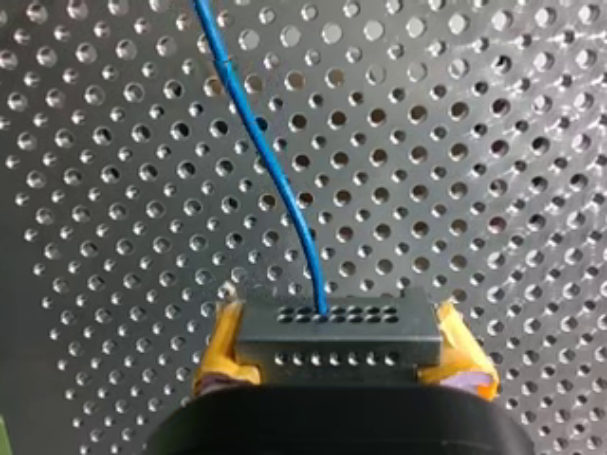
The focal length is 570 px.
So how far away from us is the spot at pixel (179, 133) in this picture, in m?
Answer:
0.301
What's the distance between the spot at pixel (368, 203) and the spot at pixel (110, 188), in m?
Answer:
0.136
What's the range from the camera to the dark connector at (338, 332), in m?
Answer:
0.114
